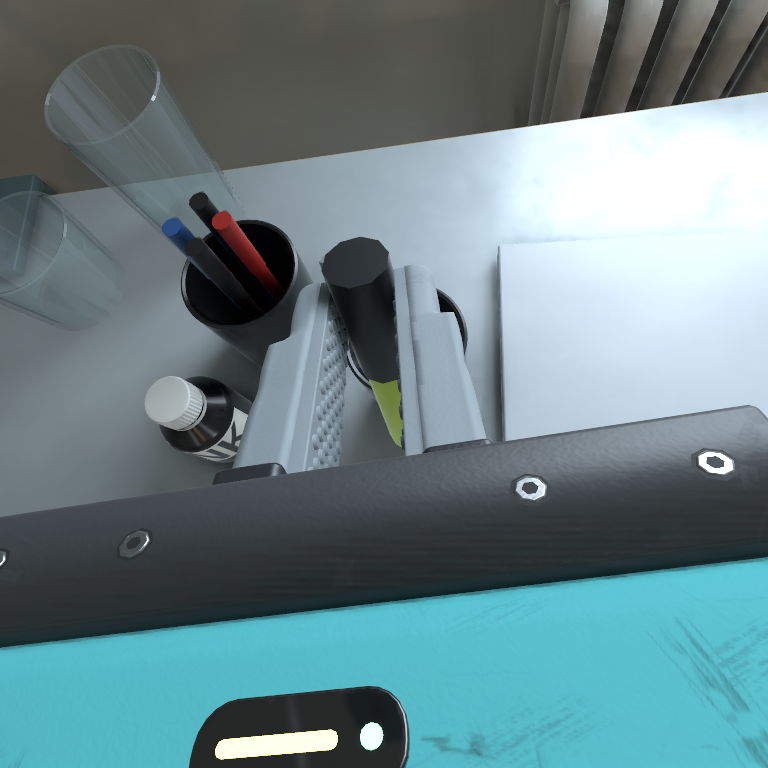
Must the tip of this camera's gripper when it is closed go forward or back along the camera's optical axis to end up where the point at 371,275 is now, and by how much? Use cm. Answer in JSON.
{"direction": "back", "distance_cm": 2.2}

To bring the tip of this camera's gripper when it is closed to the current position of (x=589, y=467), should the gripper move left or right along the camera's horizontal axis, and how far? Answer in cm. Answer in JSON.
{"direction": "right", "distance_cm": 2.9}

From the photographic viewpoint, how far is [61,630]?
0.189 feet

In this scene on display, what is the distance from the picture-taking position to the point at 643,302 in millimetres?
346

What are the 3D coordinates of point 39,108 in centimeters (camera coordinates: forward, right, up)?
(73.7, -50.3, 40.2)

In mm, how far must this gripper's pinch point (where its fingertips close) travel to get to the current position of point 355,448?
225

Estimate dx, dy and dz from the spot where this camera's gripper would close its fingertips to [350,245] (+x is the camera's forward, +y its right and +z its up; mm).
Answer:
(-15, -5, 13)

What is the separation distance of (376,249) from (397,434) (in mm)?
92

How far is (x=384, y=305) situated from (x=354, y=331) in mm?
13

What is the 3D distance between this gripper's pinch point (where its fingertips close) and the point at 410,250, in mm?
268

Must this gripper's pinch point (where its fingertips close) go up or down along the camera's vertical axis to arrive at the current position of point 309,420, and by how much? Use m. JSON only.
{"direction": "down", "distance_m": 0.031}

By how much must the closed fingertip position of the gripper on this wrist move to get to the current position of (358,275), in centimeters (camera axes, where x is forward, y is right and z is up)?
(-2.1, -0.2, 0.4)

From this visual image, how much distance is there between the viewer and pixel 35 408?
41.6cm

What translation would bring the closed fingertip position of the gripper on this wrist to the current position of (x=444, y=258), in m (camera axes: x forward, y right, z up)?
(0.247, 0.052, 0.075)

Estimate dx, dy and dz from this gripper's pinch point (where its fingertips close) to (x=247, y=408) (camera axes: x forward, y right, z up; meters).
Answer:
(0.207, -0.092, -0.041)

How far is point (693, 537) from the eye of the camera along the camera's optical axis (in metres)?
0.051

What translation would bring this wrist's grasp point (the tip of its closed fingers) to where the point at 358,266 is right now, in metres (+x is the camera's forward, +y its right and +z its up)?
(-0.019, -0.002, 0.007)

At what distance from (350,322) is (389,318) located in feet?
0.036

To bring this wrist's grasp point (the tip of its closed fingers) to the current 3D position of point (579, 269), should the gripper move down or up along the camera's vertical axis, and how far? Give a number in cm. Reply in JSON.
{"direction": "up", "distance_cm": 5.8}

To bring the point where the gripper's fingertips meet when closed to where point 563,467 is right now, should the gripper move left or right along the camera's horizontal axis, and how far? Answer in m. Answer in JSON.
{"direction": "right", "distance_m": 0.026}
